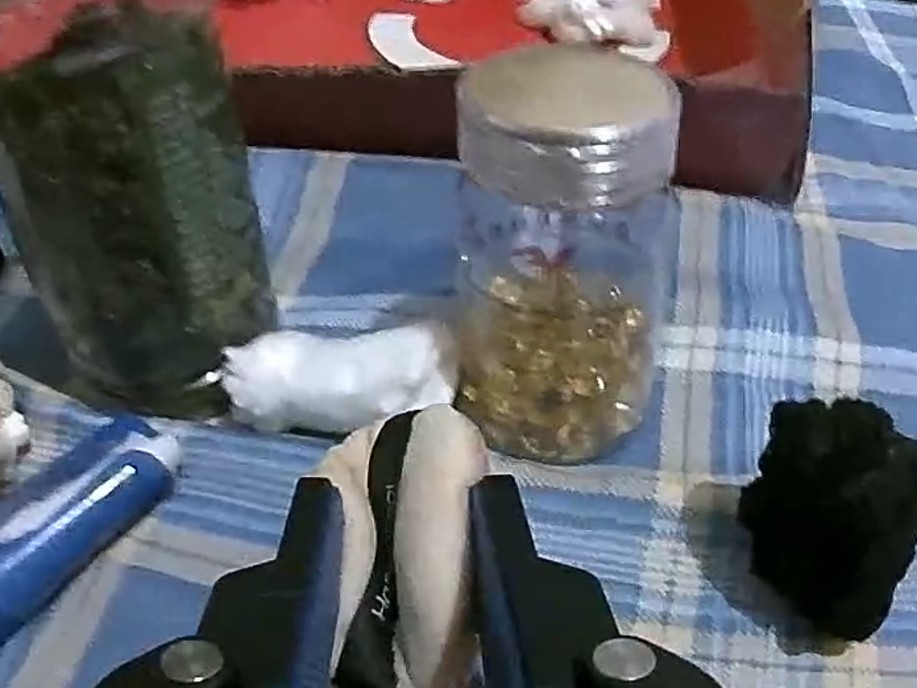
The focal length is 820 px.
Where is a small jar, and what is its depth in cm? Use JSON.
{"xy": [563, 129], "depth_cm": 12.8}
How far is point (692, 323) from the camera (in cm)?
19.7
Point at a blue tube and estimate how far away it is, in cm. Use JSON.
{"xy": [7, 563], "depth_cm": 14.2}
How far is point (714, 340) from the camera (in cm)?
19.2
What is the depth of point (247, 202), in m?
0.178
